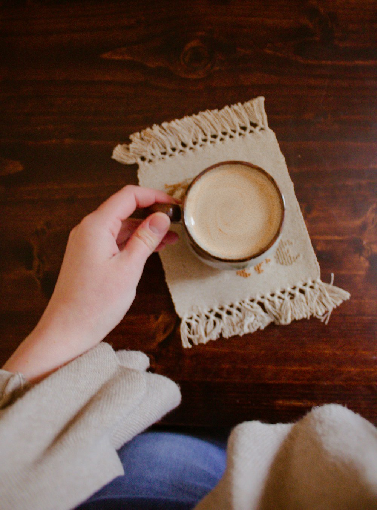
How long is the woven fringed mat, measured along its longest visible side?
0.213m

Next, the distance between the ceramic mug at 227,209 and the woven fringed mat at 204,283.
0.077m

How broad is the woven fringed mat?
0.139m

I need the width of the mug rim.
0.088m

Looking at the picture, what's the actual width of the ceramic mug?
0.094m

